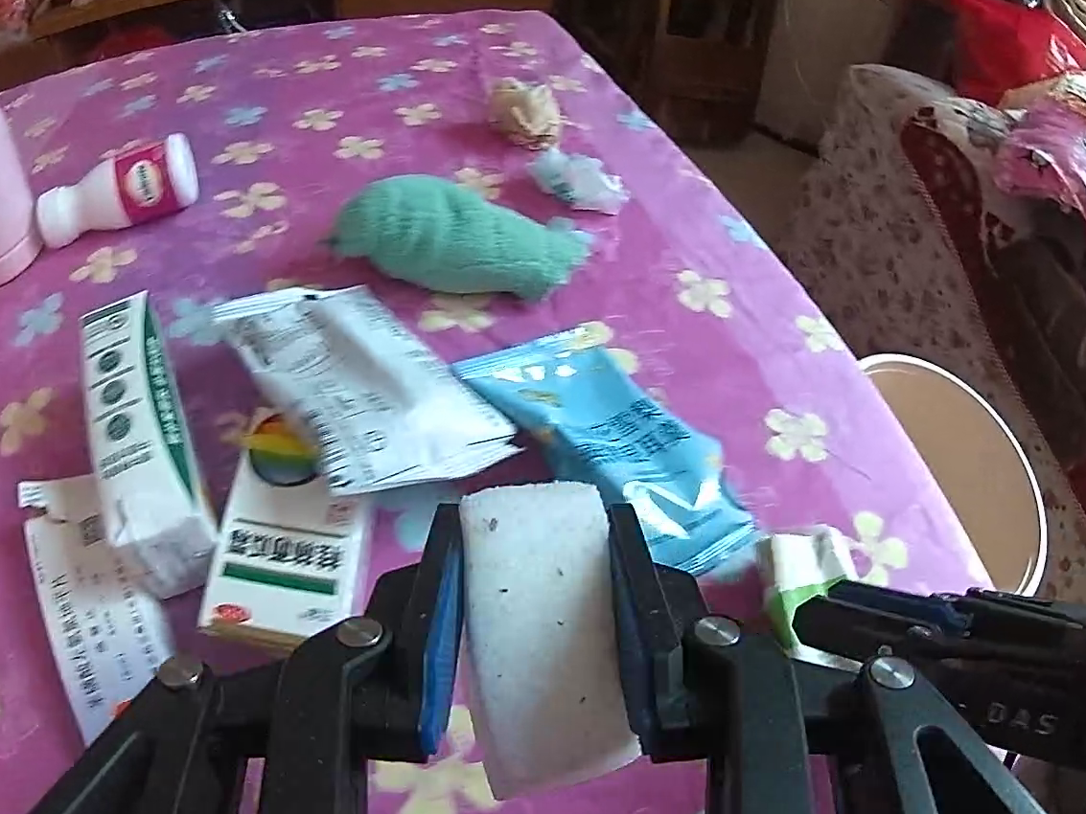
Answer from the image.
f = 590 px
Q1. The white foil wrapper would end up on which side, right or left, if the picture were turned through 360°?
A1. Left.

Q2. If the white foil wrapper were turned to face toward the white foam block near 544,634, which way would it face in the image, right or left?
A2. Right.

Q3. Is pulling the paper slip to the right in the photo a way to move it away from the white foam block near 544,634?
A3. No.

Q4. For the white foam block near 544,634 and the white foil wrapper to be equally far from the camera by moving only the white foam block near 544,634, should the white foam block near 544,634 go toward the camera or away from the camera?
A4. Away from the camera.

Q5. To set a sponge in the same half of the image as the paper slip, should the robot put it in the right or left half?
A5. Left.

